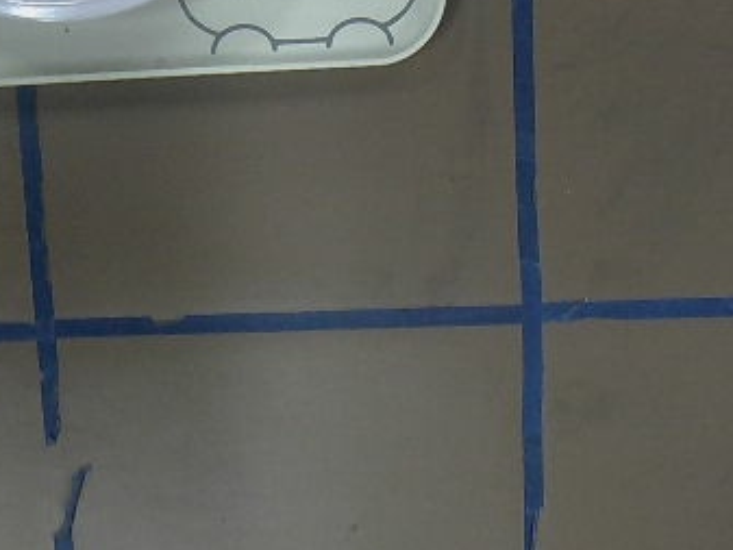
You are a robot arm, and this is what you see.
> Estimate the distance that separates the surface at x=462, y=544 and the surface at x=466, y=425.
About 6.4 cm.
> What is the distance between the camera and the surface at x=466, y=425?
Its depth is about 50.8 cm.
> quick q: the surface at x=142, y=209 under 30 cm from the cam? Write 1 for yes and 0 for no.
0
